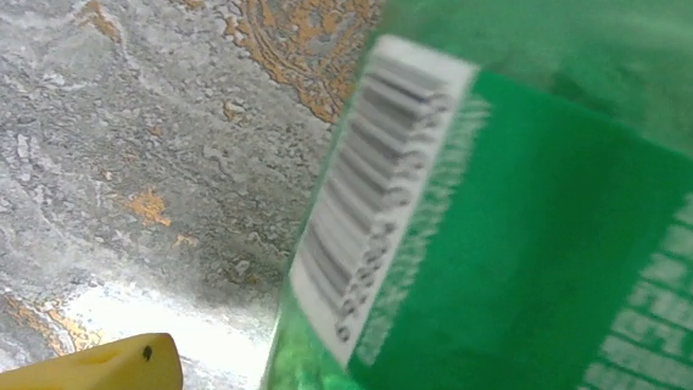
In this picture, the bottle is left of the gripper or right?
right

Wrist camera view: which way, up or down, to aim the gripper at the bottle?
up

